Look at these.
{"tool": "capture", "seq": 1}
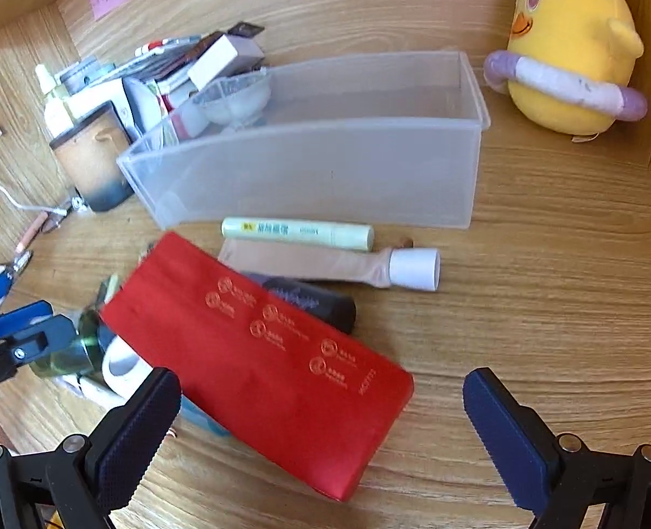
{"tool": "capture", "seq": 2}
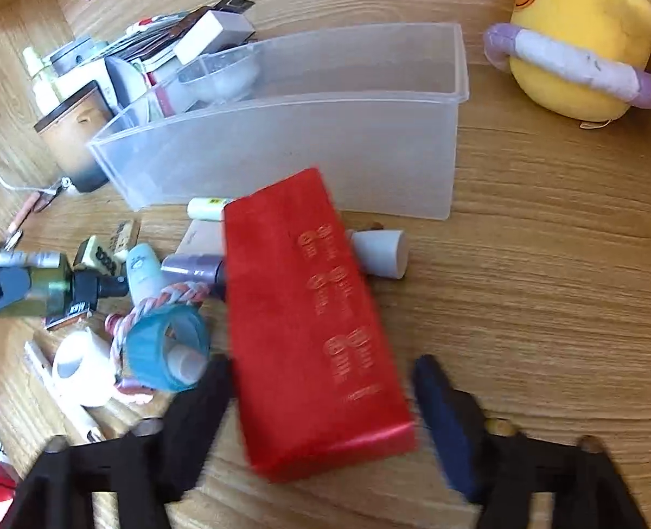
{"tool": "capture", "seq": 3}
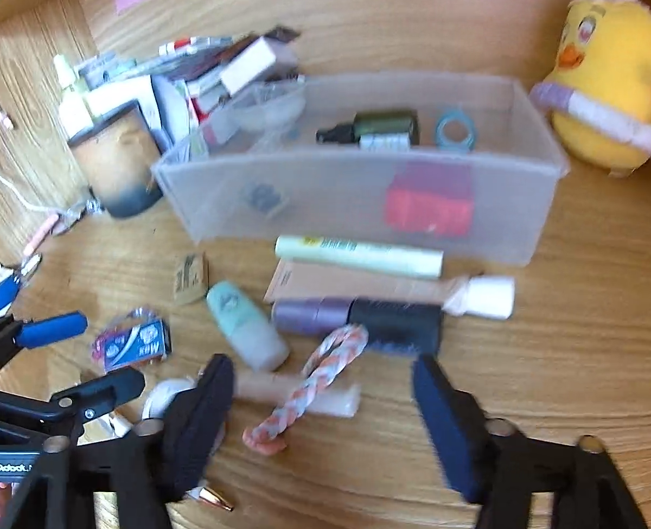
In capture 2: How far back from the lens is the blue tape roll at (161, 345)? approx. 12 cm
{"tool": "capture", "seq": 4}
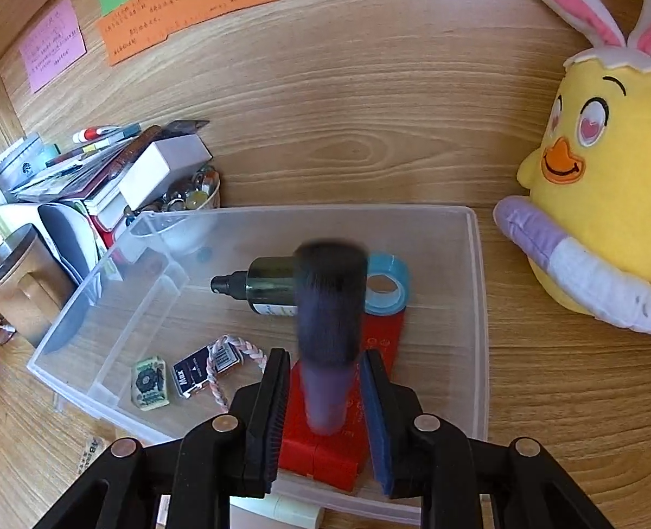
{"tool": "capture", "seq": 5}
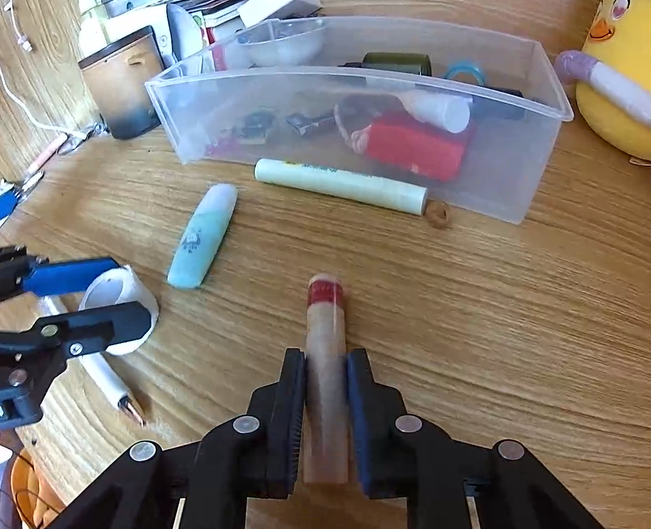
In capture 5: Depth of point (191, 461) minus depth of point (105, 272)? approx. -9 cm
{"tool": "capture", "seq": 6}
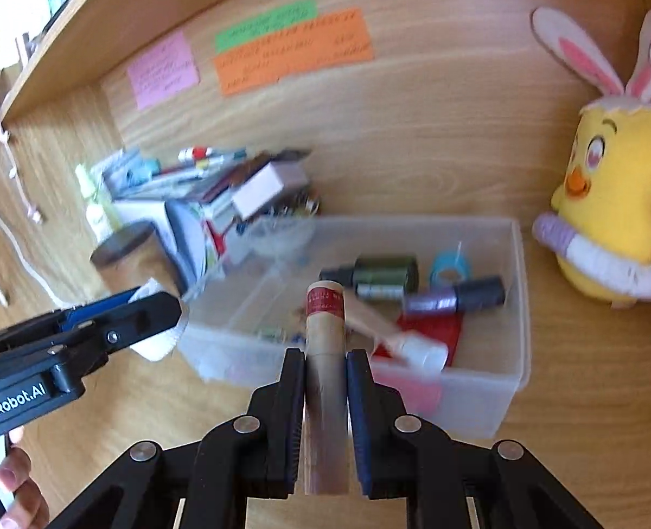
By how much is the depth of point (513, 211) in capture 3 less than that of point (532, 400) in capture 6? 3 cm
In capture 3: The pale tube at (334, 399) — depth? approx. 14 cm
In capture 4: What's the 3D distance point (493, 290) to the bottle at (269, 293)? approx. 16 cm
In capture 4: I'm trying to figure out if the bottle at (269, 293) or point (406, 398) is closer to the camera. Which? point (406, 398)
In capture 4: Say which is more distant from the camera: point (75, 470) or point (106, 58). point (106, 58)
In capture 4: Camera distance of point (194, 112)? approx. 30 cm
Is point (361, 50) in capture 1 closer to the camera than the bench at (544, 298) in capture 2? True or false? false
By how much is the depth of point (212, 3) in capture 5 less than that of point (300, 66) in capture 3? 10 cm
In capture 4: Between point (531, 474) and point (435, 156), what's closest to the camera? point (531, 474)
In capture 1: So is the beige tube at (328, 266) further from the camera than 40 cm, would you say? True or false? false
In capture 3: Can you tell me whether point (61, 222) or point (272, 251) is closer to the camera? point (272, 251)
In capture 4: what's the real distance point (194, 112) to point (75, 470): approx. 35 cm
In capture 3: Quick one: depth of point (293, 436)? approx. 14 cm
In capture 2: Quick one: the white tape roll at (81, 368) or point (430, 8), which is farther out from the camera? point (430, 8)
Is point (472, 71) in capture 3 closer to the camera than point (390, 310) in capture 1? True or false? false
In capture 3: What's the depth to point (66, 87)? approx. 27 cm
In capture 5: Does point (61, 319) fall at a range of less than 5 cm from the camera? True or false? false
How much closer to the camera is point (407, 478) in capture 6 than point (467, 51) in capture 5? 16 cm
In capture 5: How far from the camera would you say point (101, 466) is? approx. 11 cm
